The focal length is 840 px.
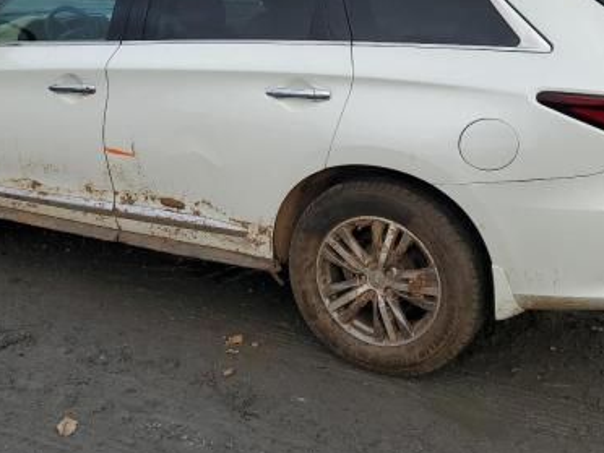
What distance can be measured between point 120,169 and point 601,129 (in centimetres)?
208

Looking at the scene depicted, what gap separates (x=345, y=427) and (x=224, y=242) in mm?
990

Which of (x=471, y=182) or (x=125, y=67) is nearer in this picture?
(x=471, y=182)

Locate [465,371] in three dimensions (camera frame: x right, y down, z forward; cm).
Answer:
(69, 60, 363)

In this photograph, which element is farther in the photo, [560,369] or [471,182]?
[560,369]

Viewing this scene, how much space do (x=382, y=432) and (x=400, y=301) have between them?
0.54m

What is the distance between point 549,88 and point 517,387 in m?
1.27

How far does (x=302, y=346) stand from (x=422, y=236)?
0.87 meters

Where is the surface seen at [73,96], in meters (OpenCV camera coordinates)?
(-1.07, -0.61, 3.88)

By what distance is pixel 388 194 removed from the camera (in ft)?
10.8

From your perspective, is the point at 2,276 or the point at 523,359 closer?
the point at 523,359

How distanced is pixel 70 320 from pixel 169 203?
0.78m

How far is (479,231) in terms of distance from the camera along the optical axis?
3.17 metres

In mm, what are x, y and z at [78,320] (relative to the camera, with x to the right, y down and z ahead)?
(-1059, 445, 4019)

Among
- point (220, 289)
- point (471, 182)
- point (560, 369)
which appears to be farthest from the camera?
point (220, 289)

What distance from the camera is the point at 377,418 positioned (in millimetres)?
3283

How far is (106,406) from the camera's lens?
10.9ft

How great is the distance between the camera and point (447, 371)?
3623 millimetres

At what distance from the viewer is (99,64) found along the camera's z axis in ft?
12.5

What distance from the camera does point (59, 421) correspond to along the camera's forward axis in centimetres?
321

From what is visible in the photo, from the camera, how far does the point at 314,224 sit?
137 inches

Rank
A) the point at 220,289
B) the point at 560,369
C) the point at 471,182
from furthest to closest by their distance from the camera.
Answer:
1. the point at 220,289
2. the point at 560,369
3. the point at 471,182

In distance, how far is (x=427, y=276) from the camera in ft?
11.0
